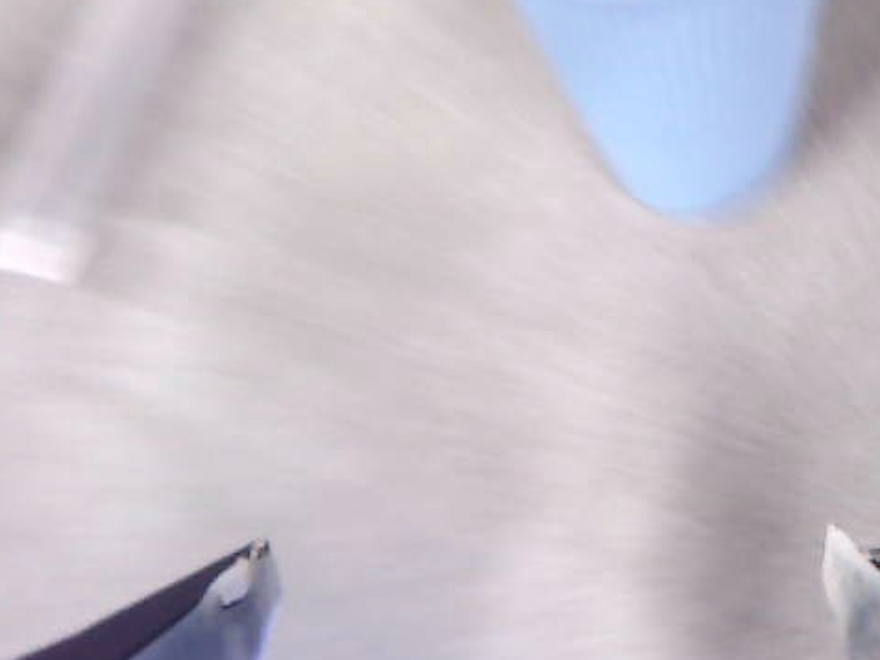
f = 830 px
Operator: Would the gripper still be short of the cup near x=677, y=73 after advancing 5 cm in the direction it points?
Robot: Yes.
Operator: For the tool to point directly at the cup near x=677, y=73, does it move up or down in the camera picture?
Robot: Up.
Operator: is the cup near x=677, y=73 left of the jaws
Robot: No.
